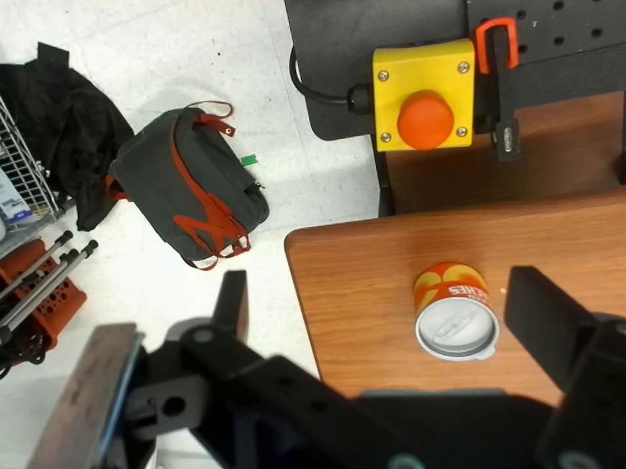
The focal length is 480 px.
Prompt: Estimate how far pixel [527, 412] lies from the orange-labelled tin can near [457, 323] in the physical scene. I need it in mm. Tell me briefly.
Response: Straight line: 332 millimeters.

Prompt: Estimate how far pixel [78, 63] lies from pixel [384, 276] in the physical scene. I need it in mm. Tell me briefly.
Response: Straight line: 1221 millimeters.

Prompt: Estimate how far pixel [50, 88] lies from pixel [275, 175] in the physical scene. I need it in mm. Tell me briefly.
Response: Straight line: 662 millimeters.

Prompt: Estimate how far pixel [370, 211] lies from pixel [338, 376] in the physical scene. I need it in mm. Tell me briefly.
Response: Straight line: 877 millimeters.

